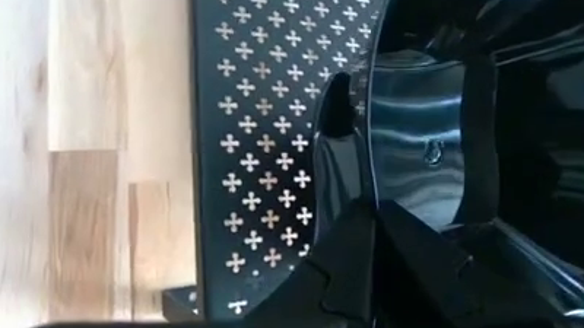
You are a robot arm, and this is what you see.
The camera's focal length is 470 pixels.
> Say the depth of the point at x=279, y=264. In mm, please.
199 millimeters
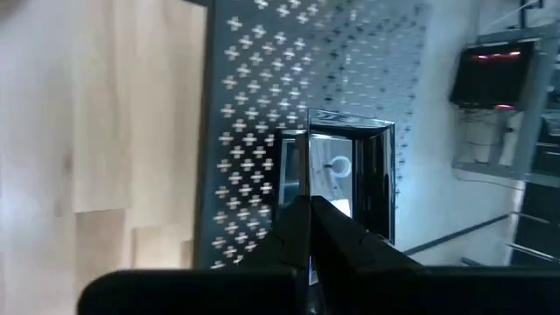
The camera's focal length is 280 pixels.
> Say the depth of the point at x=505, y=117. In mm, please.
2365 millimeters
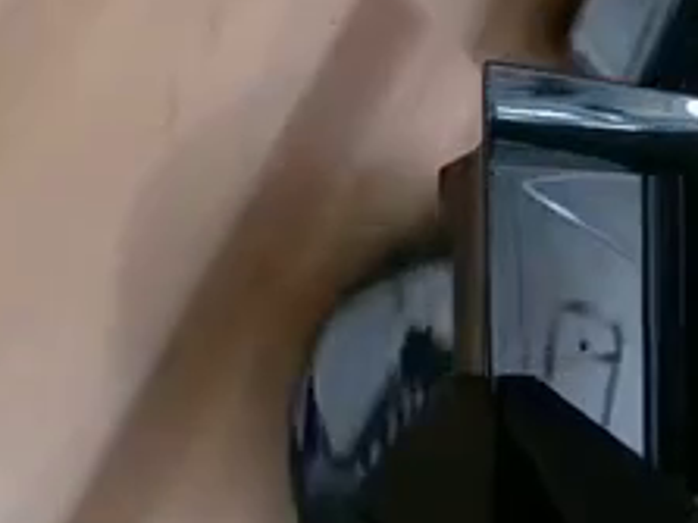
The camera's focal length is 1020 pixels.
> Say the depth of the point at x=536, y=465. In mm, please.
81 millimeters
